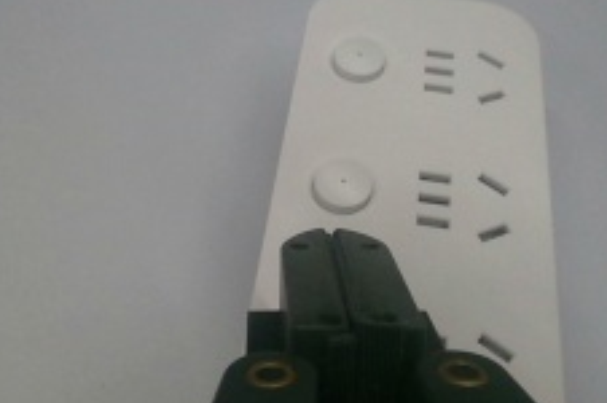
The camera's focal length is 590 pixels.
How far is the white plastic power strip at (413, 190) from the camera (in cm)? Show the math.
Physical size ≈ 6.6 cm
Endpoints: (280, 164), (549, 217)
Size in pixels = √((549 − 280)² + (217 − 164)²) = 274 px
Depth = focal length × physical size / size in pixels = 590 × 6.6 / 274 = 14.2 cm
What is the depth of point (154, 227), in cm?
17.4
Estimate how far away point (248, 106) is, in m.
0.197
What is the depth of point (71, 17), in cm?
21.7
